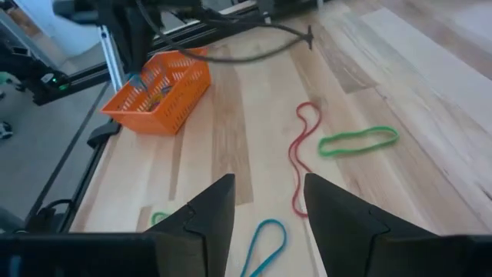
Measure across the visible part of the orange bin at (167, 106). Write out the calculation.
True size ≈ 14.9 cm
Opposite edges: (133, 130), (184, 56)
Apparent size = √((184 − 133)² + (130 − 56)²) = 90 px
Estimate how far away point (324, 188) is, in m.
0.089
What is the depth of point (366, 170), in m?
0.231
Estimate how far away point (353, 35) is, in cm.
38.6
